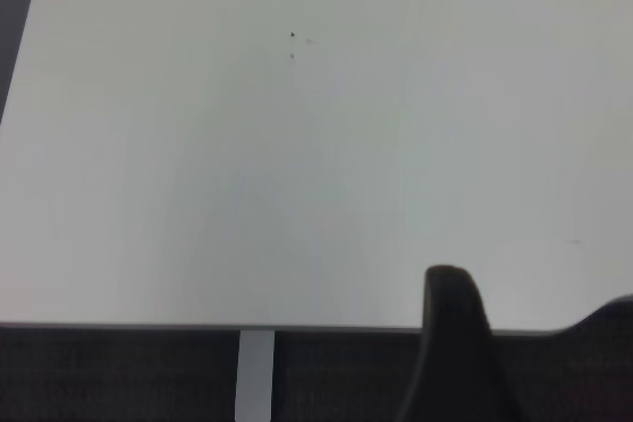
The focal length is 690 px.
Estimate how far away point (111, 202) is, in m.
0.507
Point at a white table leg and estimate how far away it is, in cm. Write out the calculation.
Location: (252, 405)
Opposite edges: (237, 375), (271, 377)
Apparent span = √((271 − 237)² + (377 − 375)²) = 34 px
Actual span ≈ 5.9 cm
Distance from the camera = focal length × actual span ÷ apparent span = 690 × 5.9 ÷ 34 = 119.7 cm
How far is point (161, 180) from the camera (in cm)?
51.4
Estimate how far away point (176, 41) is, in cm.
56.9
